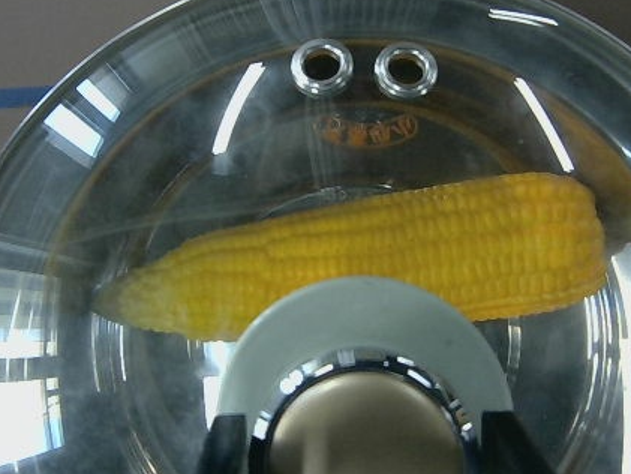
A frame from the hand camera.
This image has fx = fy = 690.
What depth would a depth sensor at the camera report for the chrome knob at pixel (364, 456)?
14.2cm

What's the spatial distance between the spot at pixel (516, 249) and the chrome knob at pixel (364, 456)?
11.1cm

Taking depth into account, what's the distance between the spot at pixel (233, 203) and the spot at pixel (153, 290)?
4.4cm

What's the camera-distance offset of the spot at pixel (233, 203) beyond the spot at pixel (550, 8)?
6.9cm

